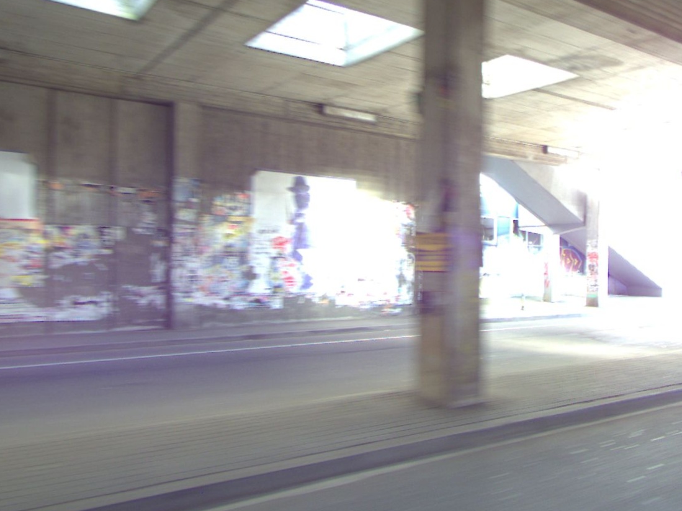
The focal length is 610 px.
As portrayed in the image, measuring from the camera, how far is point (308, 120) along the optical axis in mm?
14340

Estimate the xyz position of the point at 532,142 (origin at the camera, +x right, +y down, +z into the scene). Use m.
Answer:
(5.81, -3.32, 18.42)

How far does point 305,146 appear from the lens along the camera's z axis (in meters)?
14.4

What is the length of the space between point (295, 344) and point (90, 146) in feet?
18.0

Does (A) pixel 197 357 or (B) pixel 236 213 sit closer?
(A) pixel 197 357

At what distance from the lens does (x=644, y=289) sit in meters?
25.9

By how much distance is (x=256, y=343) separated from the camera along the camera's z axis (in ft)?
34.7

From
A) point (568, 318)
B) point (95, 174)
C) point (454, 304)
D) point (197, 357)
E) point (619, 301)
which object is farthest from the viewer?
point (619, 301)

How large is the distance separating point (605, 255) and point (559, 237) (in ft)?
6.92

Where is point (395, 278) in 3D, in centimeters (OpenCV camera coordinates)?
(143, 56, 1584)

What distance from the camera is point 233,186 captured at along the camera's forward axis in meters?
13.3

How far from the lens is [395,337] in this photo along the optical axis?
1140 centimetres

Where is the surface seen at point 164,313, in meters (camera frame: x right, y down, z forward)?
(-3.61, 1.14, 12.60)

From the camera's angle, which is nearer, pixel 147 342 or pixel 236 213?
pixel 147 342

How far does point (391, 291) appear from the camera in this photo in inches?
621

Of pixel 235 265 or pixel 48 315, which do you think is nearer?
pixel 48 315

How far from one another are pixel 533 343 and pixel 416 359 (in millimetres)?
5338

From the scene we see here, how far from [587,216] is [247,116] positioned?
41.1ft

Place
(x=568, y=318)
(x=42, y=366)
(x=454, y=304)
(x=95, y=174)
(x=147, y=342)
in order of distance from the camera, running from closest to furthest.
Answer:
(x=454, y=304)
(x=42, y=366)
(x=147, y=342)
(x=95, y=174)
(x=568, y=318)

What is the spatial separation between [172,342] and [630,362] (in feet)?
24.4

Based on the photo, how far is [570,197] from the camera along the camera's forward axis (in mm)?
20243

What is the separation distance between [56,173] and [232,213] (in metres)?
3.51

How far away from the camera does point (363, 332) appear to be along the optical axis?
12332mm
